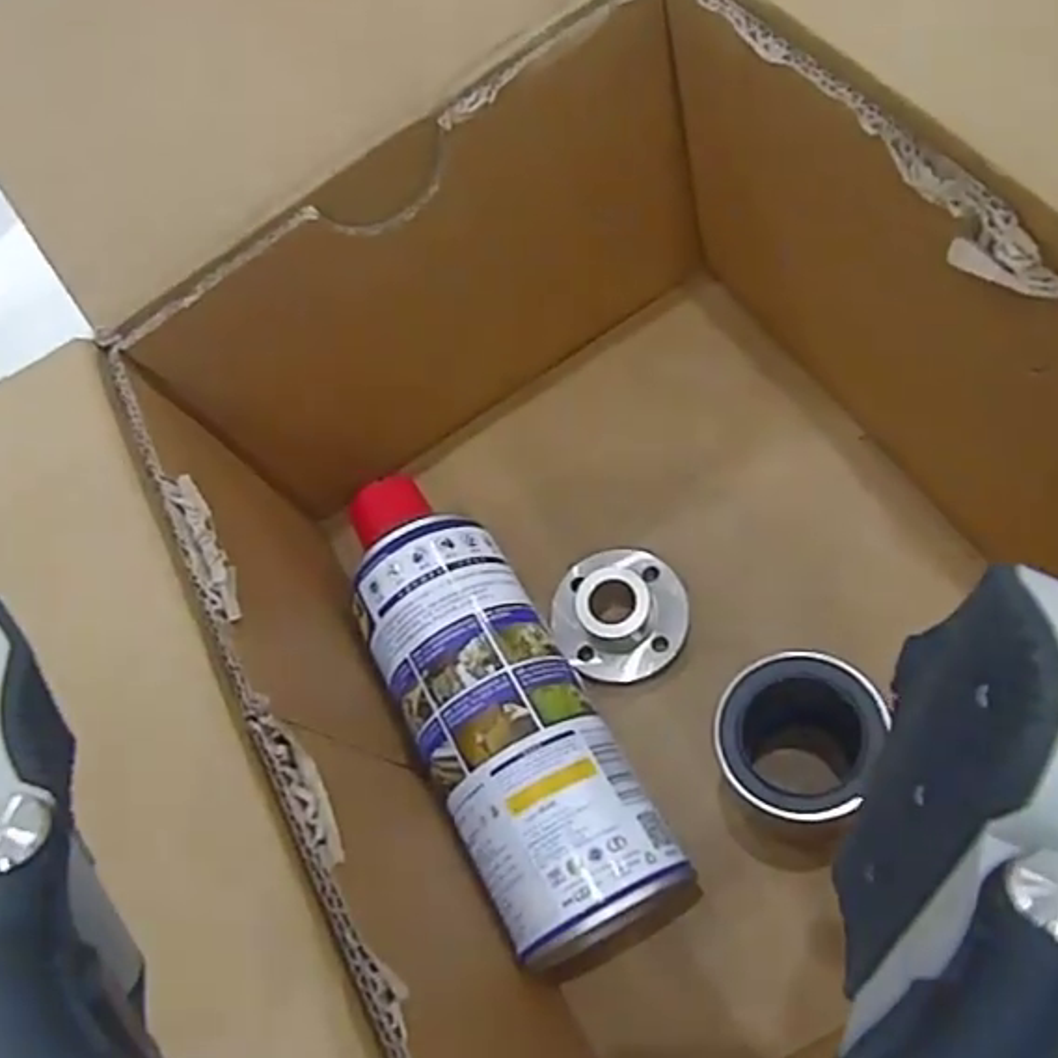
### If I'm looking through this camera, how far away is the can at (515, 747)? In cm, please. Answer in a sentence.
Measured from the camera, the can at (515, 747) is 29.5 cm away.

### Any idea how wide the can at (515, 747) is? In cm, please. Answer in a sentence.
The can at (515, 747) has a width of 6.4 cm.

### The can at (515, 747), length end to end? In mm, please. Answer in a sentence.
From one end to the other, the can at (515, 747) is roughly 199 mm.

